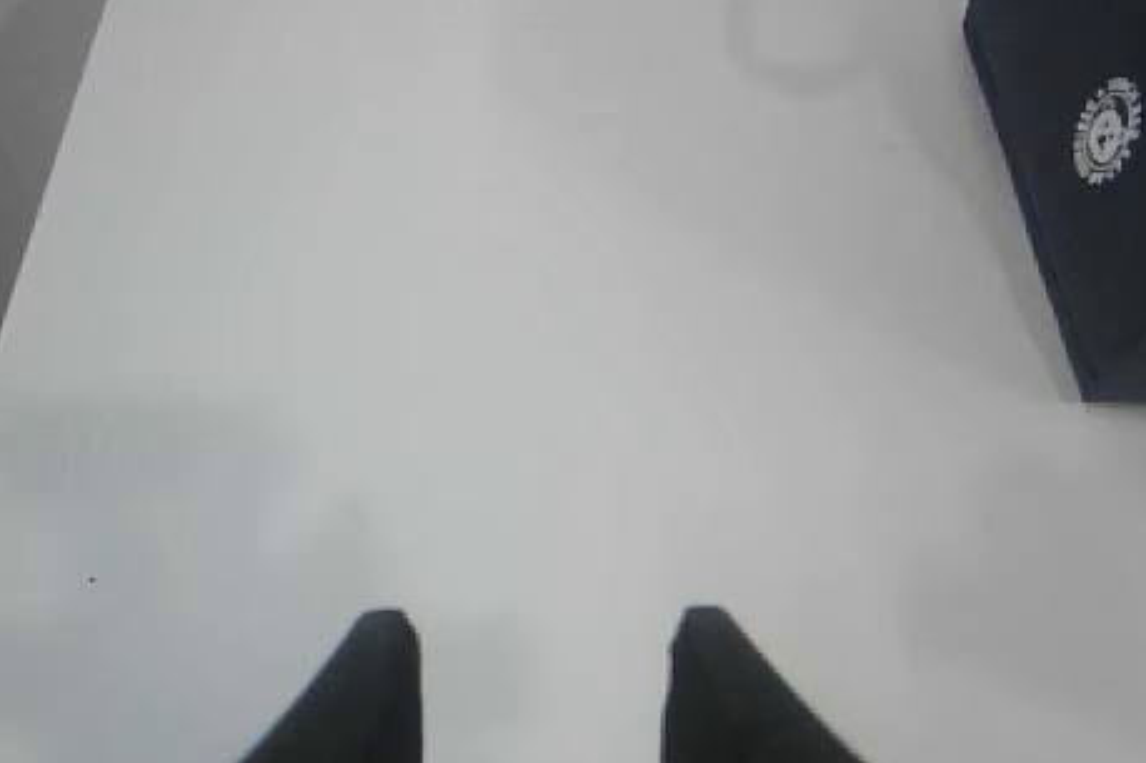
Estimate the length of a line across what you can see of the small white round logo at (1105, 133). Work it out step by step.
Real size ≈ 3.1 cm
Edge pixels: (1083, 177), (1132, 81)
Size in pixels = √((1132 − 1083)² + (177 − 81)²) = 108 px
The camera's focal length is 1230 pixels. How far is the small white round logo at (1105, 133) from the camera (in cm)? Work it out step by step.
Depth = focal length × real size ÷ size in pixels = 1230 × 3.1 ÷ 108 = 35.3 cm
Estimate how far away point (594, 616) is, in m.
0.342
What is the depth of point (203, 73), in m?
0.503
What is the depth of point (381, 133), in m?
0.474
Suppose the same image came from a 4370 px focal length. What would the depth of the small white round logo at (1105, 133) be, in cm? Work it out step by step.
Depth = focal length × real size ÷ size in pixels = 4370 × 3.1 ÷ 108 = 125.4 cm
